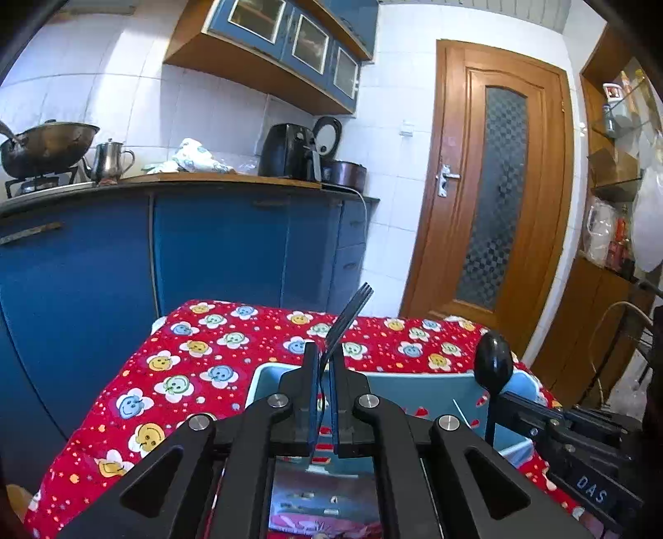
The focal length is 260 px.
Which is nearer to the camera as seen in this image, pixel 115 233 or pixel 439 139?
pixel 115 233

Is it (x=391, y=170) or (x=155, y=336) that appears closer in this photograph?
(x=155, y=336)

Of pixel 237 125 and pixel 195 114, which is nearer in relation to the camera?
pixel 195 114

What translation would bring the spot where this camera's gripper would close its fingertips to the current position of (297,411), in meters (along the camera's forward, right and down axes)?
(-0.055, -0.009, 0.006)

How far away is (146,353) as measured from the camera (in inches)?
9.57

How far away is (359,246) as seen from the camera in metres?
1.422

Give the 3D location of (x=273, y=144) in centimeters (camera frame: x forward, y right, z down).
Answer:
(101.4, -23.7, -62.7)

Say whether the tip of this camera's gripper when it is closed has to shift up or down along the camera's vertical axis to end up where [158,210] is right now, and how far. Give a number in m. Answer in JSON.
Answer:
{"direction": "up", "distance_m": 0.187}

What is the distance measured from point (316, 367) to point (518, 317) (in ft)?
5.012

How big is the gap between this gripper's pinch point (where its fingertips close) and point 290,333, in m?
0.232

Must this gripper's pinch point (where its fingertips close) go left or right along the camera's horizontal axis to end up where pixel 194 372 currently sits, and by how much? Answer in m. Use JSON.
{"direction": "left", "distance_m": 0.143}

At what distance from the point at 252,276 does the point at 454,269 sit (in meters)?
1.075

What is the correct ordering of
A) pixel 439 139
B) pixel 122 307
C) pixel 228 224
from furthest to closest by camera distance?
pixel 439 139 > pixel 228 224 > pixel 122 307

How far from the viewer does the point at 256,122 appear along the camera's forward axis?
3.650ft

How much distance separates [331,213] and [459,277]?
0.798m

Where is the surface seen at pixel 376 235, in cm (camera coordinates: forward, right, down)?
(149.2, 29.9, -28.8)

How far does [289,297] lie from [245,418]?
2.994ft

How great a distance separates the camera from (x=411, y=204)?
4.408ft

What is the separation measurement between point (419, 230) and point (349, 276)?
1.559 ft

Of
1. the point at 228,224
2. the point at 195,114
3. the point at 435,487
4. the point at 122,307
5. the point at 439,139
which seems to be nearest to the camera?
the point at 435,487

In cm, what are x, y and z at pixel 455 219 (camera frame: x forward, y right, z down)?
(121.9, 69.3, -34.3)

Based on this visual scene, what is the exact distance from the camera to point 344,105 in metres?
1.220

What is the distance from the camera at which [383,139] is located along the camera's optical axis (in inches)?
51.70

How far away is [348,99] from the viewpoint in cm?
121.9

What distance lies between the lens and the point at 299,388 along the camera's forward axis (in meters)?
0.087

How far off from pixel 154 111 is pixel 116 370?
920 mm

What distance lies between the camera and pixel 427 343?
14.52 inches
